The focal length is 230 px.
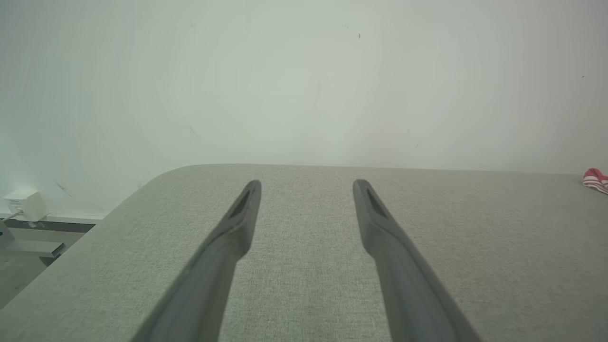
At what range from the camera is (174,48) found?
514 millimetres

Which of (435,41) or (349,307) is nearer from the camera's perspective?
(349,307)

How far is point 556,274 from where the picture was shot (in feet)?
0.75

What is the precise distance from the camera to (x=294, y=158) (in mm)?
625

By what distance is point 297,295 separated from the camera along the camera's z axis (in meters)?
0.21

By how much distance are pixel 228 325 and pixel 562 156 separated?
91.2cm

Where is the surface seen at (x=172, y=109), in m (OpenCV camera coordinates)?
(-0.334, -0.176, 0.573)

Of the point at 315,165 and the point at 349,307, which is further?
the point at 315,165

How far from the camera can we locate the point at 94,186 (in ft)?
2.21

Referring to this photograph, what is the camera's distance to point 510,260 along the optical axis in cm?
24.3

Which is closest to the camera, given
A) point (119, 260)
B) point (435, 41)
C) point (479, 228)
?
point (119, 260)

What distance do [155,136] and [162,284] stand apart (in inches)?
20.00

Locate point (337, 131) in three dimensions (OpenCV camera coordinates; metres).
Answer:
(0.085, -0.125, 0.591)

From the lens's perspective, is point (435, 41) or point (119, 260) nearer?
point (119, 260)

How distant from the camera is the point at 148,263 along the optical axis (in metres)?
0.25

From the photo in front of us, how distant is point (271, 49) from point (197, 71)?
18.4 centimetres

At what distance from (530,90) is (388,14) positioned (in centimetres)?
40.0

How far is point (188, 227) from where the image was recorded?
0.965 feet

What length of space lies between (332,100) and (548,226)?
1.480ft

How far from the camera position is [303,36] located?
501mm

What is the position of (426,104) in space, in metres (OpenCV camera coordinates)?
(0.298, -0.184, 0.559)

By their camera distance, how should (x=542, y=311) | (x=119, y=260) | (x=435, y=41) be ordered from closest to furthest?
(x=542, y=311), (x=119, y=260), (x=435, y=41)

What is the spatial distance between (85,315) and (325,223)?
0.842 feet
